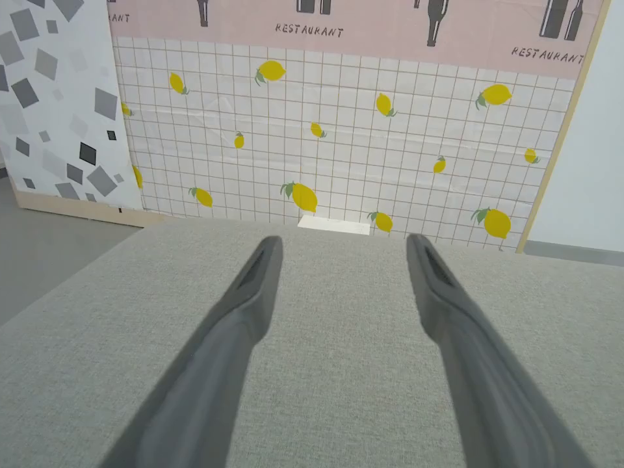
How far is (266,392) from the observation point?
0.23 m

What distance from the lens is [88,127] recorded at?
1.03 metres

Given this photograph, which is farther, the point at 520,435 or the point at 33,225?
the point at 33,225

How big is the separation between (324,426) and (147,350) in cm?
15.8

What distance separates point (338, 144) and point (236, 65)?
34.9cm

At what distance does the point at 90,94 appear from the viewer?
0.98m

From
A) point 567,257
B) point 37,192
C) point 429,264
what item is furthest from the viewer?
point 37,192

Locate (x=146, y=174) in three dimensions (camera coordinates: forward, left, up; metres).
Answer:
(1.079, 0.550, 0.199)

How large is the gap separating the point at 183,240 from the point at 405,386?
33.6 centimetres

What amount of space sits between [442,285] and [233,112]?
37.48 inches

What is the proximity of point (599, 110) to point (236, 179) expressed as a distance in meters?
1.15

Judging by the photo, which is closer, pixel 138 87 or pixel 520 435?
pixel 520 435

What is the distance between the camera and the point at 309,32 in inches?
30.94

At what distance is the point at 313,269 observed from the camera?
0.37m

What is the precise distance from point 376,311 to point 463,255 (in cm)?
19.5

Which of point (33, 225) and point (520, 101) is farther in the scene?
point (33, 225)

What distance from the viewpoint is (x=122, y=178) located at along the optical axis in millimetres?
1106

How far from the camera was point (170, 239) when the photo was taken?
44.8 cm

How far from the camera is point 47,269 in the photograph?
96.1 centimetres

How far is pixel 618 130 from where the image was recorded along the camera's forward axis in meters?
0.89

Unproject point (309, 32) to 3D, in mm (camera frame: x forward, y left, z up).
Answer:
(786, 8, 515)

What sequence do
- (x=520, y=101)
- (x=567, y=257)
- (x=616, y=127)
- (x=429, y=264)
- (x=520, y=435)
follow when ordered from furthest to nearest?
(x=567, y=257), (x=616, y=127), (x=520, y=101), (x=429, y=264), (x=520, y=435)

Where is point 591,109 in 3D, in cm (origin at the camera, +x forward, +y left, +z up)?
(88.5, -86.0, 38.3)
